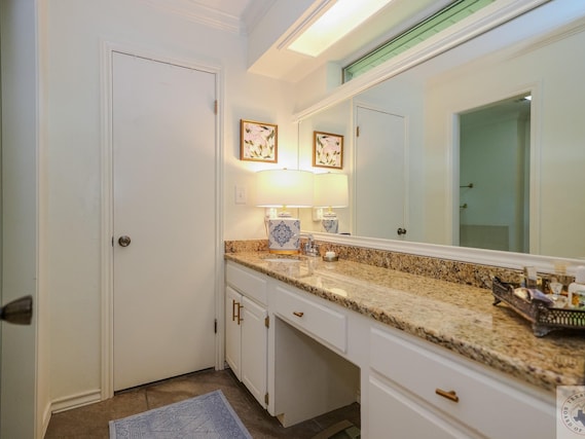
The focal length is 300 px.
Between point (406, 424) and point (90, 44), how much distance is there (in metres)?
2.36

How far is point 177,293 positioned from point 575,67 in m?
2.20

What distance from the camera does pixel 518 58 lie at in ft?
3.65

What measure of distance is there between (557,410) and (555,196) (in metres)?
0.74

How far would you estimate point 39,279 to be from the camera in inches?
53.7

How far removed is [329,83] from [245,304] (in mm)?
1600

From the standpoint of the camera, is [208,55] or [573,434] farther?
[208,55]

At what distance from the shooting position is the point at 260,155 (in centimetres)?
228

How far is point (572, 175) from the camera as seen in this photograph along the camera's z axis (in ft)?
3.23

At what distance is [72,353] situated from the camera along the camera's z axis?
171 centimetres

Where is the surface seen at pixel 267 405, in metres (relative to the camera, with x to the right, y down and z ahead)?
(-0.13, 0.96, 1.56)

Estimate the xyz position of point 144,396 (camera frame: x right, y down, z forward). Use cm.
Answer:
(-90, 107, 181)

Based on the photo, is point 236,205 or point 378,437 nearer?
point 378,437

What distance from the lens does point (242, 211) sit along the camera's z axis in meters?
2.24

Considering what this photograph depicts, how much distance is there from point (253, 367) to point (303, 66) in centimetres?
204

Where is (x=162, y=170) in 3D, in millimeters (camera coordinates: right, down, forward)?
(-847, -322, 1943)

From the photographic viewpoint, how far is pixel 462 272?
1.26 m

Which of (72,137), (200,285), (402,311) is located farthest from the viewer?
(200,285)

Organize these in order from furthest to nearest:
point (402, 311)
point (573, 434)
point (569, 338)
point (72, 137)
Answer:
point (72, 137) → point (402, 311) → point (569, 338) → point (573, 434)

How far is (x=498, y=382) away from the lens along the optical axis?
2.12 feet

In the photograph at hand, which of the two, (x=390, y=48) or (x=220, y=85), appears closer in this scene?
(x=390, y=48)

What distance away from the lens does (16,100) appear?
4.05 ft

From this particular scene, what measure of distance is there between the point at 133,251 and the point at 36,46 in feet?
3.67
